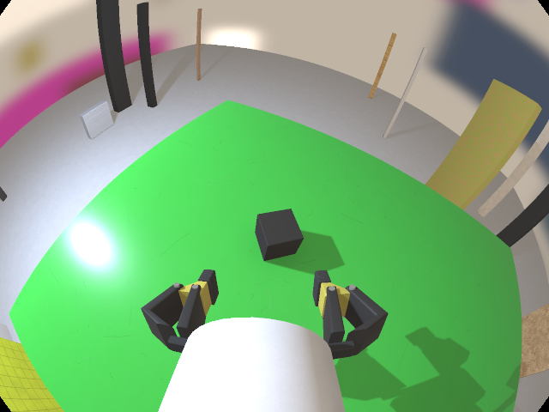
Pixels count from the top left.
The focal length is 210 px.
The lateral offset of the block near column 278, row 233 from the gripper fingertips is 0.5 inches to the right.
Checking the point at column 124, row 275 against the point at column 98, row 257, the one nearer my gripper is the point at column 124, row 275.
Along where the gripper points, the separation between its tips and the block near column 278, row 233 is 4.0 inches.
